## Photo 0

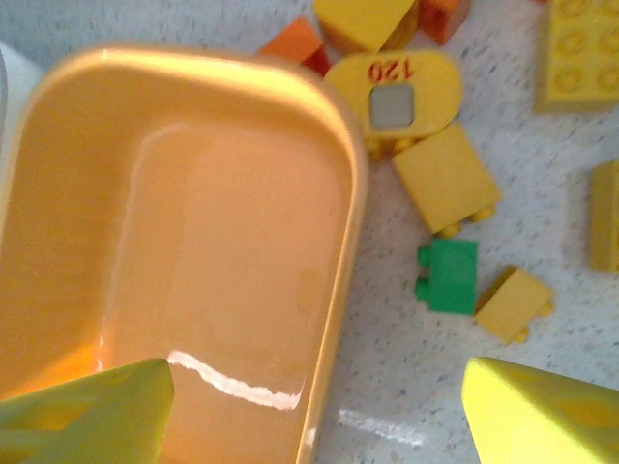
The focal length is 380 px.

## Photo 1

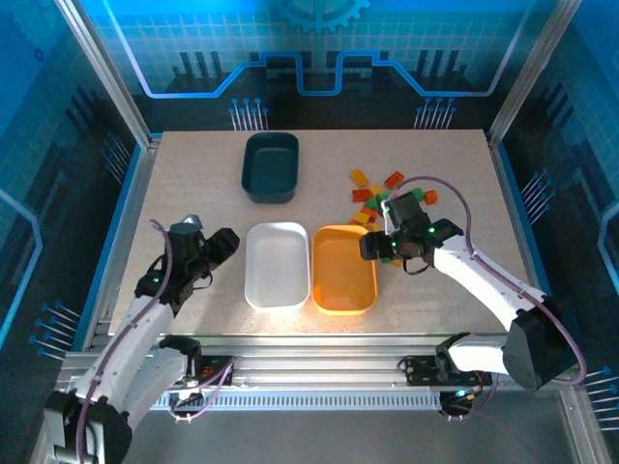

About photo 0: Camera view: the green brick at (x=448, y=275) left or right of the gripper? right
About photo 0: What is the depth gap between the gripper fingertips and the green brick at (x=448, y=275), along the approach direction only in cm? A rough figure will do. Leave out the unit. 7
